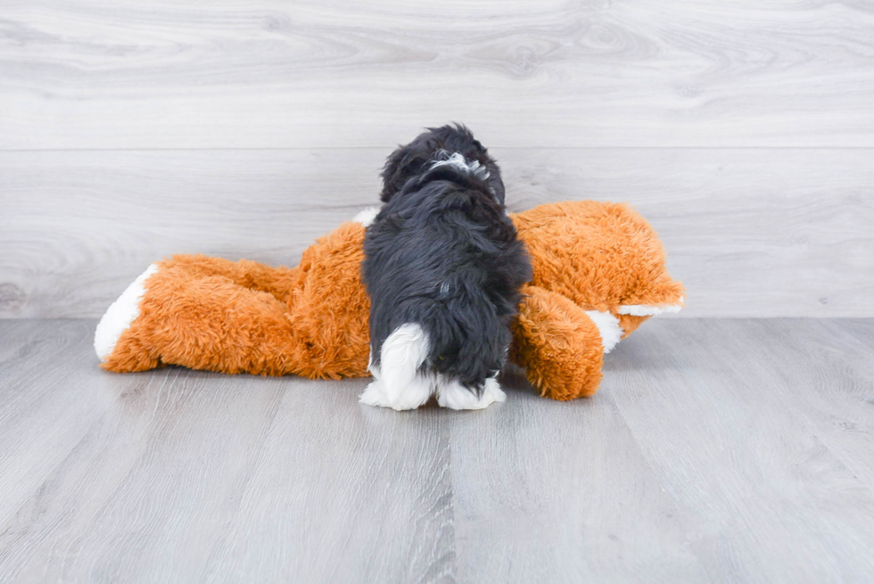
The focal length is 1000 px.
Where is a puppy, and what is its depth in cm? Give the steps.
Location: (441, 275)
Edges: (438, 403), (449, 127)
Span in pixels = √((449 − 438)² + (403 − 127)²) = 276 px
True span ≈ 25.4 cm
Distance = focal length × true span ÷ span in pixels = 1000 × 25.4 ÷ 276 = 92.0 cm
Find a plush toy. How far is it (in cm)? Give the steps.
Location: (335, 303)
Edges: (99, 325), (679, 285)
Span in pixels = √((679 − 99)² + (325 − 285)²) = 581 px
True span ≈ 58.8 cm
Distance = focal length × true span ÷ span in pixels = 1000 × 58.8 ÷ 581 = 101.2 cm
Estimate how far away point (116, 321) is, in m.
1.020
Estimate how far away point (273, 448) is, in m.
0.883
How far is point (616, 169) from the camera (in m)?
1.162
